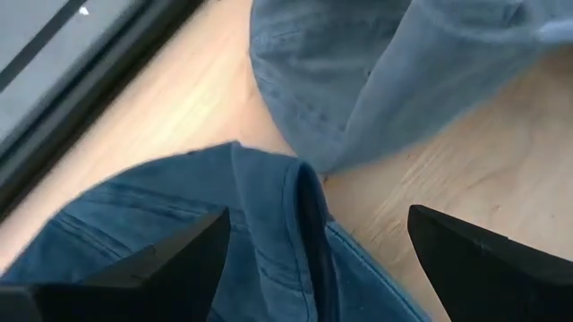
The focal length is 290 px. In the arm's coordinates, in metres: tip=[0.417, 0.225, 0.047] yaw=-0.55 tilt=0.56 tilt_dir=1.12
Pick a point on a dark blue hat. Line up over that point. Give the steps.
Dark blue hat: pixel (268, 241)
Going straight down, the gripper lands at: (315, 215)
Offset right in the image ≈ -0.019 m
Offset up in the image ≈ -0.011 m
Image right, in the arm's axes = (cos(yaw), sin(yaw)) = (cos(-0.55), sin(-0.55)) = (0.853, -0.523)
Image up, in the arm's axes = (-sin(yaw), cos(yaw)) = (0.523, 0.853)
Move = offset right × image right + offset up × image up = -0.019 × (0.853, -0.523) + (-0.011) × (0.523, 0.853) = (-0.022, 0.001) m
Target = tip + move = (0.417, 0.225) + (-0.022, 0.001) = (0.395, 0.226) m
Length of the move = √((-0.022)² + 0.001²) = 0.022 m
Lined up already (within 0.02 m)? 0.022 ≥ 0.02, so no
